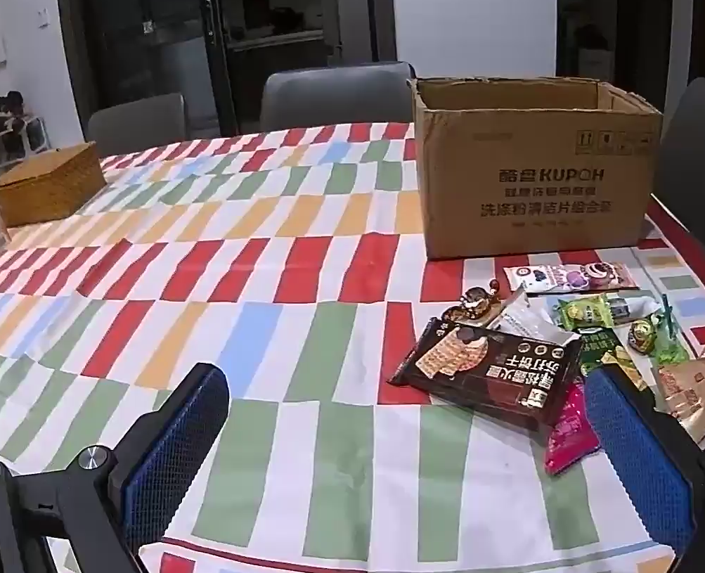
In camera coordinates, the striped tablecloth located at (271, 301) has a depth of 40.2 cm.
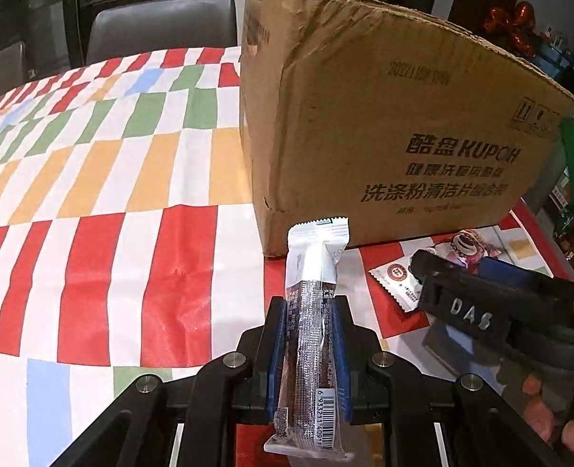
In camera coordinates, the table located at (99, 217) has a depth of 19.5 cm.
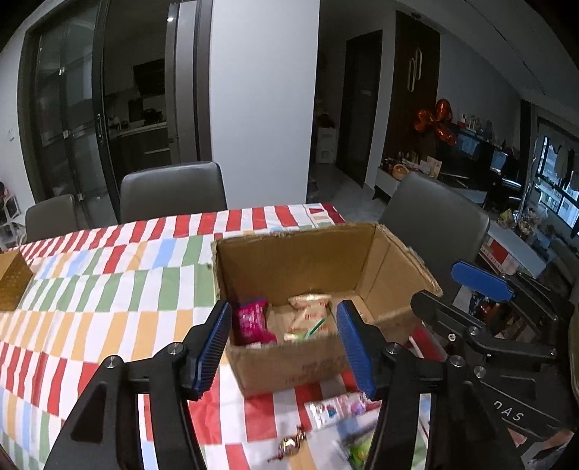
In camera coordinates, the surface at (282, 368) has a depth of 18.7 cm.
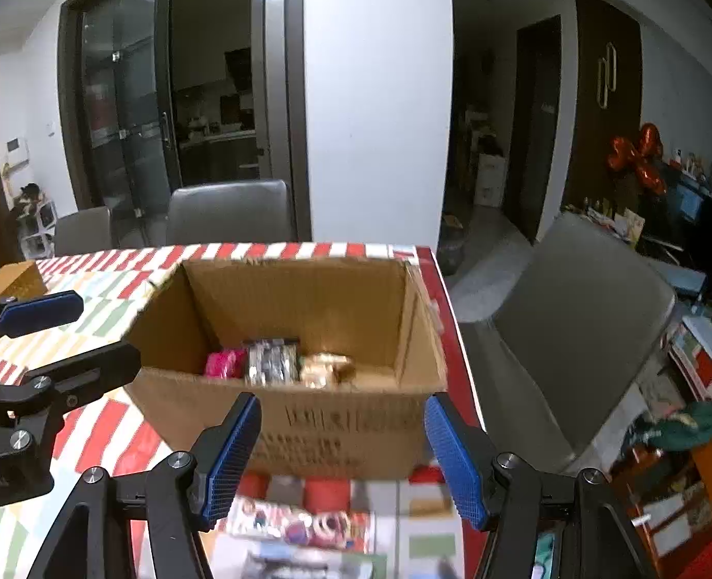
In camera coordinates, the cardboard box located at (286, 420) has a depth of 18.5 cm.
